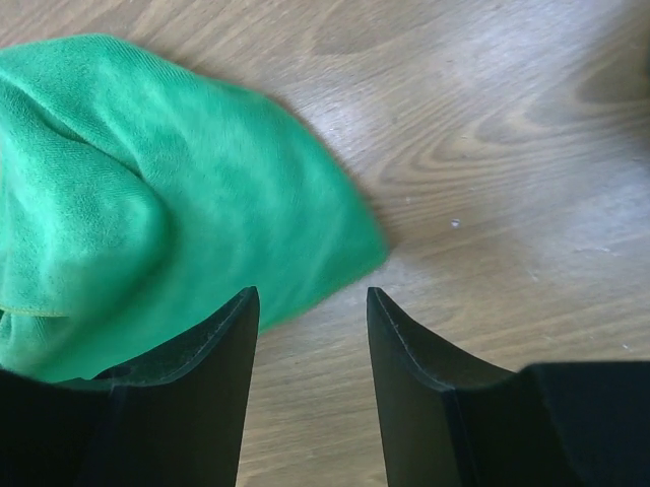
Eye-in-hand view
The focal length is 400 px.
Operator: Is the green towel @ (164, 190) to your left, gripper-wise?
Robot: Yep.
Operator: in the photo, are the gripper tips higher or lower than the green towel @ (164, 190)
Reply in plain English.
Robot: In the photo, the gripper tips appear lower than the green towel @ (164, 190).
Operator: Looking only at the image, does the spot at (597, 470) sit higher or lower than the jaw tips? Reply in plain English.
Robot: In the image, the spot at (597, 470) appears lower than the jaw tips.
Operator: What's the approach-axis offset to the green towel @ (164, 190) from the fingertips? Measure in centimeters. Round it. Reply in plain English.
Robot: Projected onto the approach axis, the distance from the fingertips to the green towel @ (164, 190) comes to 8 centimeters.
